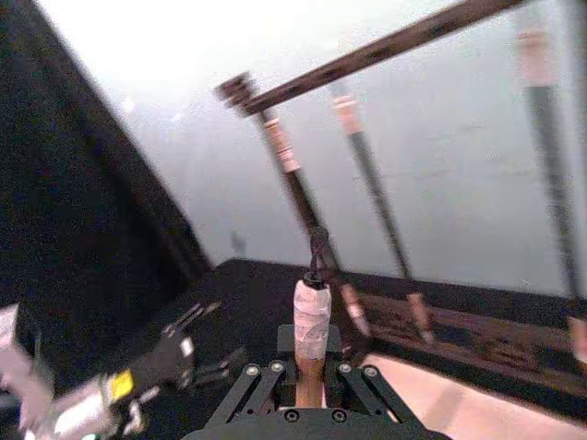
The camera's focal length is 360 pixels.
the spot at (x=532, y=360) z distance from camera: 28.9 centimetres.
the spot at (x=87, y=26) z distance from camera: 75.5 centimetres.
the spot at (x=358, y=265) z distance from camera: 63.2 centimetres.
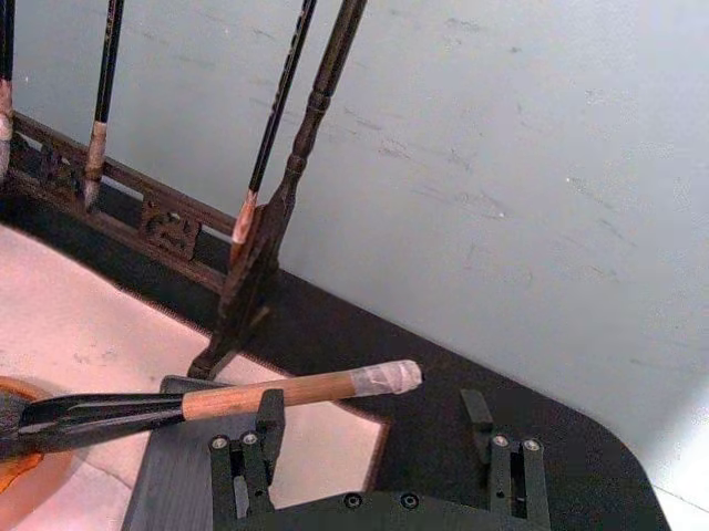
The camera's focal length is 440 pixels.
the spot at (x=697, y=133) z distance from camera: 34.6 centimetres.
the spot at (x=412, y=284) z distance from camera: 45.9 centimetres.
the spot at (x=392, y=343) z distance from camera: 43.8 centimetres.
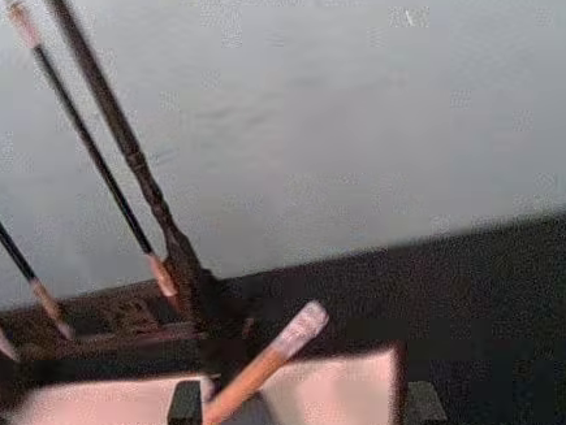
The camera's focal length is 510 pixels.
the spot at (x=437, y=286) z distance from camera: 43.7 centimetres.
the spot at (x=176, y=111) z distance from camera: 50.3 centimetres.
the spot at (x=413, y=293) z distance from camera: 44.1 centimetres.
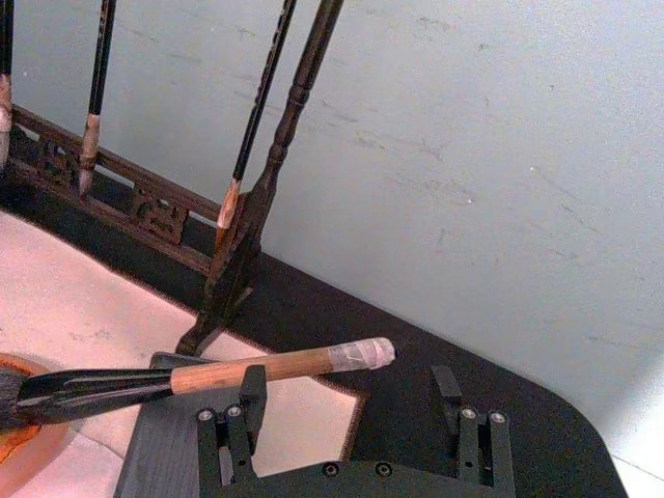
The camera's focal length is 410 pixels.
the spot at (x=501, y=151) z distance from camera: 38.6 centimetres.
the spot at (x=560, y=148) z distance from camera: 37.1 centimetres.
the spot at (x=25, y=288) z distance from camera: 30.5 centimetres.
